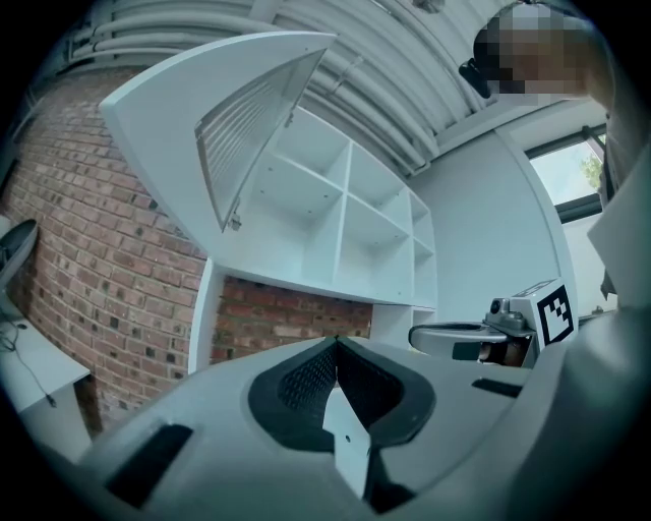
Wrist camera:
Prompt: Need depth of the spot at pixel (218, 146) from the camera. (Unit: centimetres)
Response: About 10.6 centimetres from the camera.

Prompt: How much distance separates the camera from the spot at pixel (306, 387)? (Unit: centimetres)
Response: Roughly 6.8 centimetres.

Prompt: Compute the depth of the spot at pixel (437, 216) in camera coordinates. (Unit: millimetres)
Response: It's 1130 millimetres away.

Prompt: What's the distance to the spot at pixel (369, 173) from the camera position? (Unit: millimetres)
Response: Approximately 726 millimetres.

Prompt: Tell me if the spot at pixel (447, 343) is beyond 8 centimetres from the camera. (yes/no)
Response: Yes

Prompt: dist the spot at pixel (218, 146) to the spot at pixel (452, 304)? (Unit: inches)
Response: roughly 51.0 inches

